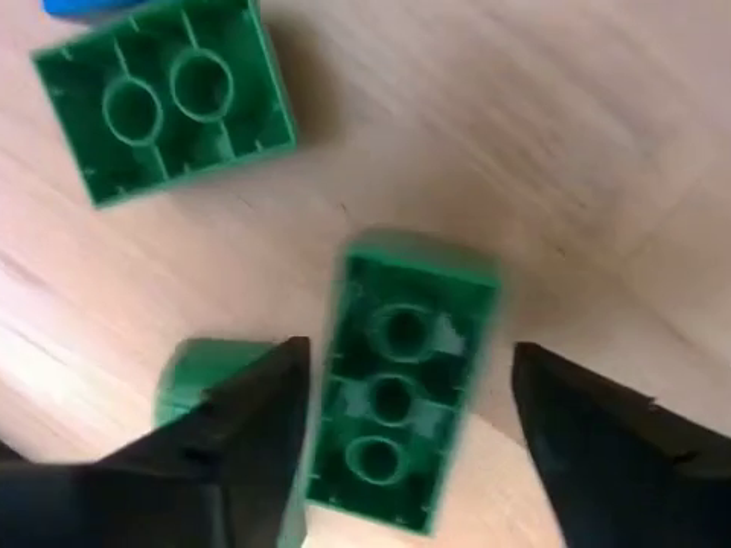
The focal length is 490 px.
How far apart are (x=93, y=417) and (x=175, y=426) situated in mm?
105

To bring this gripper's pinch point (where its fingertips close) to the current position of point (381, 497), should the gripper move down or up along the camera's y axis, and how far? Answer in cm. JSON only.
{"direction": "down", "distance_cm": 2.7}

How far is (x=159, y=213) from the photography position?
125mm

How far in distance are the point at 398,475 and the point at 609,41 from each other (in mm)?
95

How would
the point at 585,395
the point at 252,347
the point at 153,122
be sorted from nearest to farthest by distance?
the point at 585,395 < the point at 153,122 < the point at 252,347

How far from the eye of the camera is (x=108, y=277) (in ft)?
0.439

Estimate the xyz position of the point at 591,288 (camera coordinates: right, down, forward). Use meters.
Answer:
(0.050, 0.003, 0.109)

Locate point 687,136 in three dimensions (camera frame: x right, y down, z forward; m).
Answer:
(0.064, -0.027, 0.096)

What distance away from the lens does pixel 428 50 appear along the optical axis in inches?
3.98

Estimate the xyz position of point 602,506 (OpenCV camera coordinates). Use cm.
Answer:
(3.7, 3.6, 7.6)

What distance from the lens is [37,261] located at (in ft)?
0.449

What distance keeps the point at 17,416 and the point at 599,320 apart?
0.173 metres

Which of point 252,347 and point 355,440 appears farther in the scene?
point 252,347

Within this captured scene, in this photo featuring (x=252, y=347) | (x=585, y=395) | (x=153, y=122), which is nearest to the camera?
(x=585, y=395)

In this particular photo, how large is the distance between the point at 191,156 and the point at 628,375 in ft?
0.357

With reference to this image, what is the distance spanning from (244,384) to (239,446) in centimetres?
1.7

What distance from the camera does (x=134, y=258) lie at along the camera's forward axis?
0.130 m

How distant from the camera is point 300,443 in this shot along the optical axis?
9.3cm

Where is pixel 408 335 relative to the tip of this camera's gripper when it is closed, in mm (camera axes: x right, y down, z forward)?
(-4, -8, -15)

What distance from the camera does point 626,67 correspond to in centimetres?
9.5

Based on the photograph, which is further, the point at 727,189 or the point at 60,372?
the point at 60,372

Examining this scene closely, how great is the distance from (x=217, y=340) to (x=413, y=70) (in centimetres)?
8.4

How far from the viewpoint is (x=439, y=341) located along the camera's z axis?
0.317 ft

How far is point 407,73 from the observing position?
0.103 m

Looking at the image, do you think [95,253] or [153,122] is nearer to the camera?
[153,122]

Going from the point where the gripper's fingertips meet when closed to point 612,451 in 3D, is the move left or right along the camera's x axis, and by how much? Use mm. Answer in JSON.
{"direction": "right", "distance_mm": 25}

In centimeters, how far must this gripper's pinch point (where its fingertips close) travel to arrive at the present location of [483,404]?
2.6
